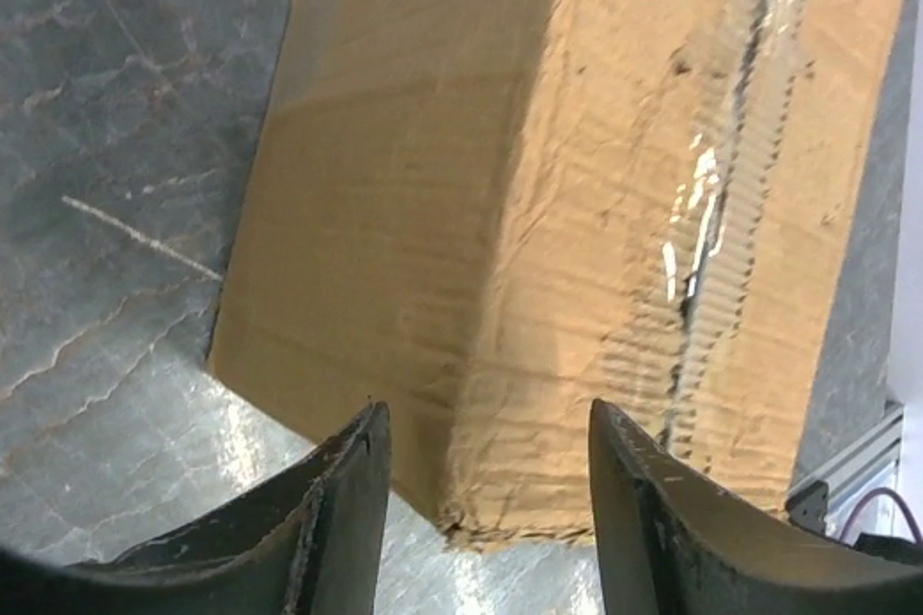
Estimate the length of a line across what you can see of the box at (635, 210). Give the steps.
Physical span ≈ 21.9 cm
Edges: (265, 125), (843, 258)
Span in the image = √((843 − 265)² + (258 − 125)²) = 593 px
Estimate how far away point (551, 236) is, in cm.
15.8
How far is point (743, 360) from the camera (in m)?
0.212
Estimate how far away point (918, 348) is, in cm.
78.8
